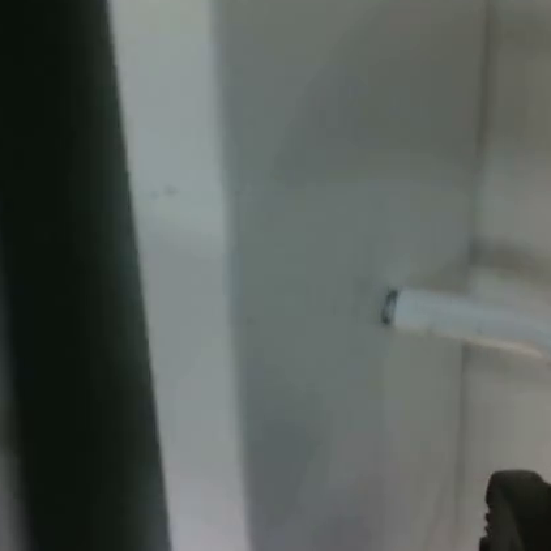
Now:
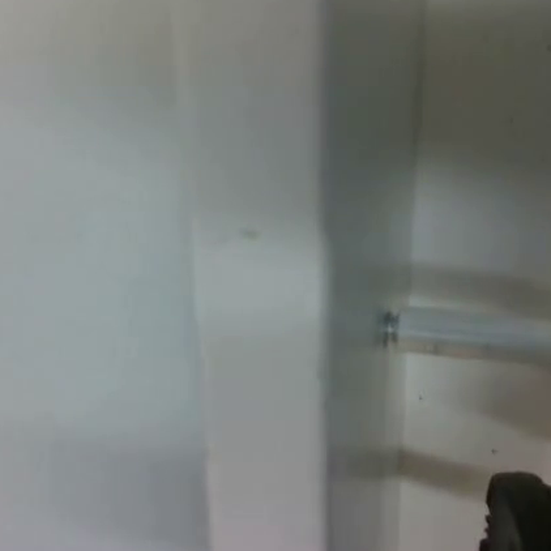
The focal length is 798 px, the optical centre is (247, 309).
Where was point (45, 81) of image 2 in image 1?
out of view
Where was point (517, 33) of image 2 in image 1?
out of view
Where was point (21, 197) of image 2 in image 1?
out of view
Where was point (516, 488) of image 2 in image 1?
on the gripper
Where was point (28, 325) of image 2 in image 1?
out of view
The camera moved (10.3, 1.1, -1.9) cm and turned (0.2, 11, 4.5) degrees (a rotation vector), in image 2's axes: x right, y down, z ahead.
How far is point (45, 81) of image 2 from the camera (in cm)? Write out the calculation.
Same point in image 1: out of view, so can't triangulate
Depth ≈ 13.7 cm
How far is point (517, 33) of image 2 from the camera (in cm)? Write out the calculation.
Same point in image 1: out of view, so can't triangulate
Depth ≈ 10.6 cm
